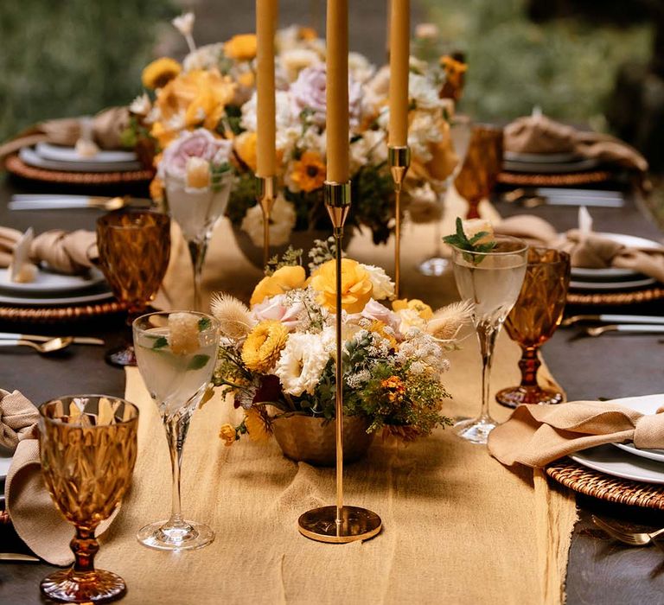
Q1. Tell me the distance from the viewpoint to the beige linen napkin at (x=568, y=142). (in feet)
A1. 10.3 ft

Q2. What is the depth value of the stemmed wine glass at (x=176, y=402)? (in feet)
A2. 5.4 ft

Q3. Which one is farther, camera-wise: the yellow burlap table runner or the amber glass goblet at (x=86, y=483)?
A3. the yellow burlap table runner

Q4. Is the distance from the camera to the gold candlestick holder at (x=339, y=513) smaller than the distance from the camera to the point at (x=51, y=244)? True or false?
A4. true

